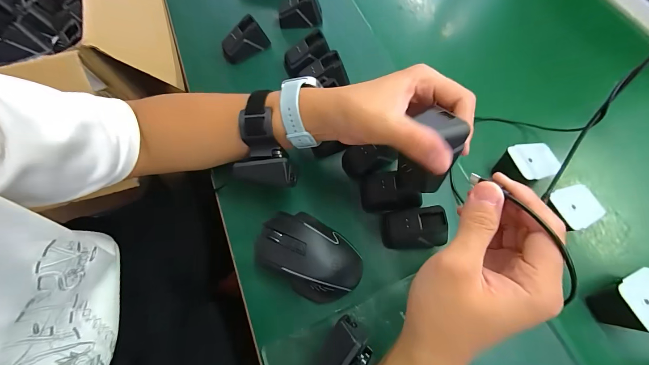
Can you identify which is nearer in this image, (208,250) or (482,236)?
(482,236)

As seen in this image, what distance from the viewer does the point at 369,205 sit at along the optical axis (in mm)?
336

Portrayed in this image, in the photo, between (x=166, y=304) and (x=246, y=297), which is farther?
(x=166, y=304)

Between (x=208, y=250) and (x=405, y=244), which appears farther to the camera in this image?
(x=208, y=250)

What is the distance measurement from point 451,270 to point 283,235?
0.178 meters

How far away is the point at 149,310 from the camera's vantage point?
1.499 feet

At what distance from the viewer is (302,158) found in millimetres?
378

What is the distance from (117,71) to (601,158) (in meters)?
0.811

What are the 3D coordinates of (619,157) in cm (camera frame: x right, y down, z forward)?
(52.1, -4.4, 50.5)

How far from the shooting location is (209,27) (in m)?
0.563

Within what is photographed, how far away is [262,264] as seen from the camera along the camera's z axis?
0.312 metres

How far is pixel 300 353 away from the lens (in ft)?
0.950

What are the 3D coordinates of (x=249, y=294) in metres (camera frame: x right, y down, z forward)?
(-0.084, 0.125, 0.319)

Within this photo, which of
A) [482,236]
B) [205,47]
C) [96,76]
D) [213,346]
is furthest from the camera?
[205,47]

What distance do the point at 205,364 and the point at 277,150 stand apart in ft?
1.153

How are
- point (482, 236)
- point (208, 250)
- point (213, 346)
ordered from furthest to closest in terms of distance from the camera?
point (208, 250) > point (213, 346) > point (482, 236)

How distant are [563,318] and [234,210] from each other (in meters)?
0.388

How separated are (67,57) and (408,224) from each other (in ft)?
1.470

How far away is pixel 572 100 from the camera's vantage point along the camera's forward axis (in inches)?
24.90

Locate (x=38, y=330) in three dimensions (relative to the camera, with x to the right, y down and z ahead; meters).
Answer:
(-0.267, 0.138, 0.267)

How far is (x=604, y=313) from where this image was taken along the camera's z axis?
0.955 ft

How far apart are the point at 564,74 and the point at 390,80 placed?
64.0 centimetres

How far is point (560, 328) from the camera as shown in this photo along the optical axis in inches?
11.82
